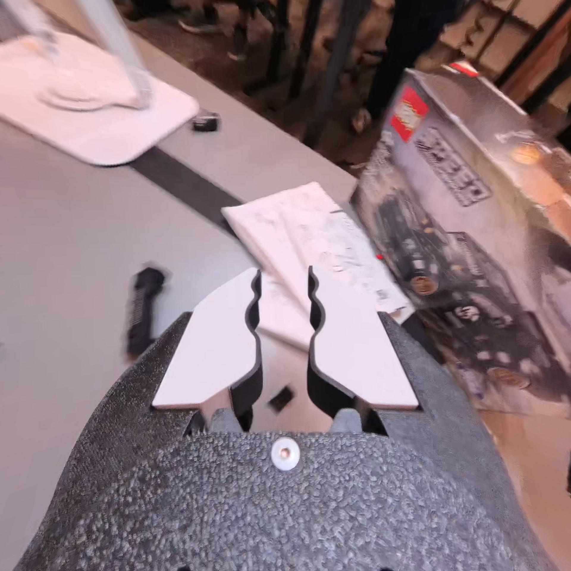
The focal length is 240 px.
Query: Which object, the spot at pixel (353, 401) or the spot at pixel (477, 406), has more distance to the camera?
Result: The spot at pixel (477, 406)
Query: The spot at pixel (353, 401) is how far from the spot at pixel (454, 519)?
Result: 2.7 centimetres
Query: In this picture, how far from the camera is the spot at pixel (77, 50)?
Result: 31.3 centimetres
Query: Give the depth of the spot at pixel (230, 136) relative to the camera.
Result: 31.6 centimetres
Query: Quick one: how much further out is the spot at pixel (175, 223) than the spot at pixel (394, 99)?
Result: 4.1 centimetres
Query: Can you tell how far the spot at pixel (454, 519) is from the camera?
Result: 4.1 centimetres
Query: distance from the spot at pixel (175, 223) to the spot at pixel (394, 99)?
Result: 22.8 centimetres
